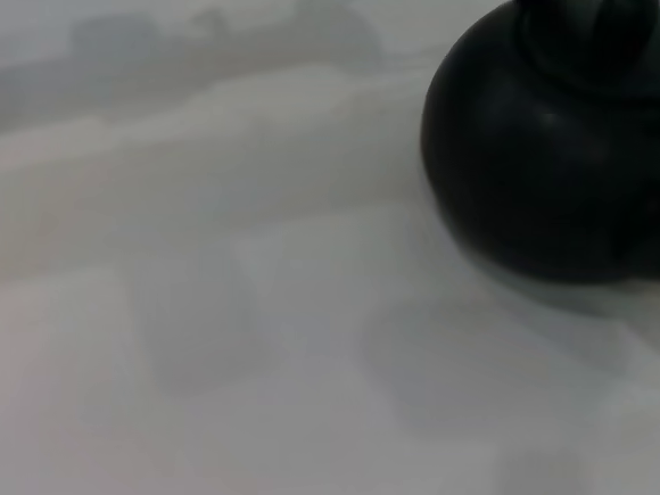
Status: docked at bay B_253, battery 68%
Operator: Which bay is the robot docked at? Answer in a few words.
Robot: Bay B_253
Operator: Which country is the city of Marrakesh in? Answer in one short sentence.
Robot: Marrakesh is in Morocco.
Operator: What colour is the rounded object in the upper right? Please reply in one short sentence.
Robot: The rounded object is black.
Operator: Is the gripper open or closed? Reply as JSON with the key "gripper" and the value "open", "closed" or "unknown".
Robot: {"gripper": "unknown"}
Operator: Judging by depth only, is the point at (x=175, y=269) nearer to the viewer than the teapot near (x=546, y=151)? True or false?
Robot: False.
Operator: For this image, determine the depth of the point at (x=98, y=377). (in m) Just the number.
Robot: 0.27
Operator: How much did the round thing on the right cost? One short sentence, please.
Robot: I can't tell its price from a photo.
